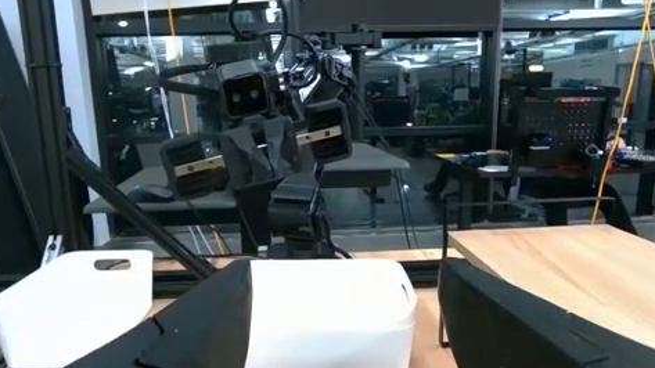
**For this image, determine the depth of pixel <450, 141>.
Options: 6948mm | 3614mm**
3614mm

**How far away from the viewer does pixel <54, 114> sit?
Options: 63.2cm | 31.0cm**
63.2cm

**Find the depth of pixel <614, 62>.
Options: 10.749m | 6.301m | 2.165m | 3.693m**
3.693m

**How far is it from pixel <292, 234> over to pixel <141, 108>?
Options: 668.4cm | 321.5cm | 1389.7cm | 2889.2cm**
321.5cm

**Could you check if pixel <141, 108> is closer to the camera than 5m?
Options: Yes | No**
Yes

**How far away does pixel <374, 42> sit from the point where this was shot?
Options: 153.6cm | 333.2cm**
153.6cm

